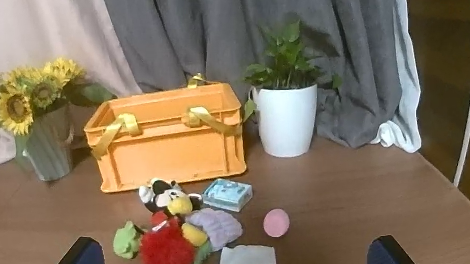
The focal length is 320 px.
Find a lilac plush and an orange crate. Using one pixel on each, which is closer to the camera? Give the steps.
Lilac plush: pixel (216, 225), depth: about 43.8 cm
Orange crate: pixel (172, 140), depth: about 57.7 cm
Depths: 43.8 < 57.7
Closer to the camera: lilac plush
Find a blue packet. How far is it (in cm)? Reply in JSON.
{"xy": [227, 194], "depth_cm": 52.9}
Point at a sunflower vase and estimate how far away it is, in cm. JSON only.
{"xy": [41, 129], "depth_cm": 60.1}
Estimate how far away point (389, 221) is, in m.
0.461
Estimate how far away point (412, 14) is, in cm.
57.8
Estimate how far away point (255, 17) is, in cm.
71.9
